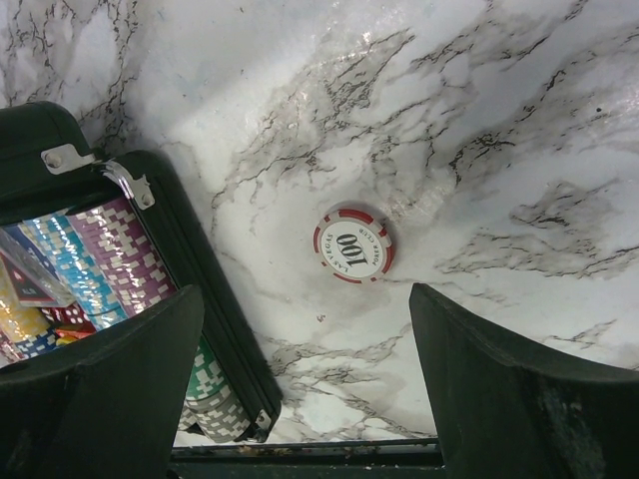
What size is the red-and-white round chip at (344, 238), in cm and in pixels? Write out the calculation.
Real size ≈ 3.9 cm
Endpoints: (322, 219), (384, 273)
Size in pixels = √((384 - 322)² + (273 - 219)²) = 82 px
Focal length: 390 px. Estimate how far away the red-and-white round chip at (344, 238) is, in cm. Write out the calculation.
Depth = focal length · real size / size in pixels = 390 · 3.9 / 82 = 18.5 cm
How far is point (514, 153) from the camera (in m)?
0.14
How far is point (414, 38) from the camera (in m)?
0.14
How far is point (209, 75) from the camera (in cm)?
17.9
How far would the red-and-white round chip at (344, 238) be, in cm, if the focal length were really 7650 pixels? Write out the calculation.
Depth = focal length · real size / size in pixels = 7650 · 3.9 / 82 = 363.8 cm
